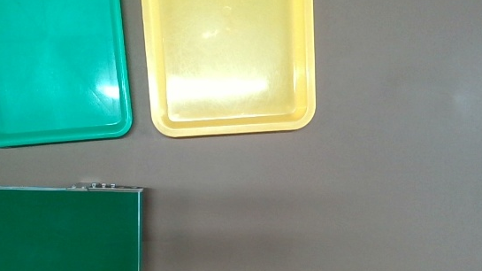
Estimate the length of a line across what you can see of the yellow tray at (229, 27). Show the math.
Real size ~ 26.4 cm
Edge pixels: (146, 50), (313, 46)
Size in the image = sqrt((313 - 146)**2 + (50 - 46)**2) = 167 px
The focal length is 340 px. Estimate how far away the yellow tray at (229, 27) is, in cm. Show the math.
Depth = focal length * real size / size in the image = 340 * 26.4 / 167 = 53.7 cm
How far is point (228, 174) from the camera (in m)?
0.59
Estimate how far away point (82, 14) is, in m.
0.55
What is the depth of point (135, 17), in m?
0.55
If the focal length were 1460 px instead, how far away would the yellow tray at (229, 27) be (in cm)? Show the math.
Depth = focal length * real size / size in the image = 1460 * 26.4 / 167 = 230.8 cm
